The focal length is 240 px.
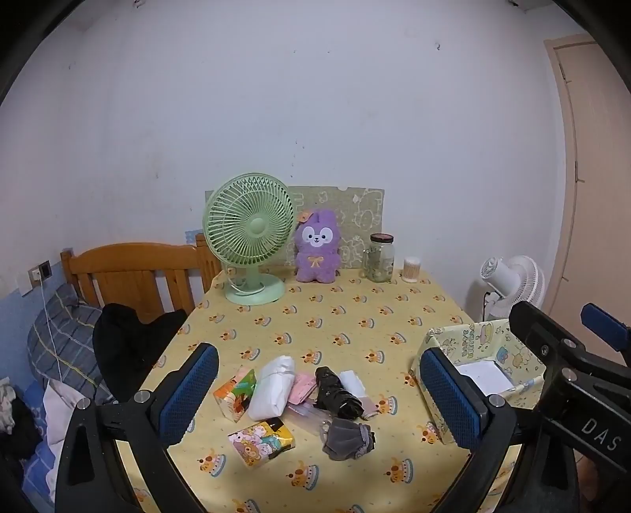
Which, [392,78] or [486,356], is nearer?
[486,356]

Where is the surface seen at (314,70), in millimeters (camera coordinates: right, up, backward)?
(-13, 664, -578)

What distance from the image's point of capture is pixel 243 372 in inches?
12.46

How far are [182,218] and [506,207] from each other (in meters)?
1.277

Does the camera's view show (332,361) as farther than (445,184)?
No

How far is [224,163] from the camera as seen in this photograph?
68.8 centimetres

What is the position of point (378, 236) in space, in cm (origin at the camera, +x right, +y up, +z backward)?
(18.3, 12.1, -71.6)

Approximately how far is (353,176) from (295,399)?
666 mm

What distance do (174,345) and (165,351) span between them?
1.08 inches

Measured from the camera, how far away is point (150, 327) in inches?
32.44

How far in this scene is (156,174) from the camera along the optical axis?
2.208ft

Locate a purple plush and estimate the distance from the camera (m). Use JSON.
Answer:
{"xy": [317, 248], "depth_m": 0.711}

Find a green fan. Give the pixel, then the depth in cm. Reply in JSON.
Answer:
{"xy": [250, 245], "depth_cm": 51.1}

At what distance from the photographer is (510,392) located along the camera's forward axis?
0.197 metres

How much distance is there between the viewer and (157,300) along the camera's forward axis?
0.838 m

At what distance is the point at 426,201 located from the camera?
2.516 ft

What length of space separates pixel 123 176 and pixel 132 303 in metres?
0.532

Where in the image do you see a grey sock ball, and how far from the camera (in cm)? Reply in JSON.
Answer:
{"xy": [349, 438], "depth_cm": 23.8}

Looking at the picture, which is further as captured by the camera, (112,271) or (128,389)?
(112,271)

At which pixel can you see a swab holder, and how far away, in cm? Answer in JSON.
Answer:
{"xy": [411, 269], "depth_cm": 73.3}

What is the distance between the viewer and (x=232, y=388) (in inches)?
11.30

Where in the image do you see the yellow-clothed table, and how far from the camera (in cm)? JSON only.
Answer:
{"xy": [338, 315], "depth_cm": 56.7}

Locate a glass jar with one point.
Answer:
(380, 257)
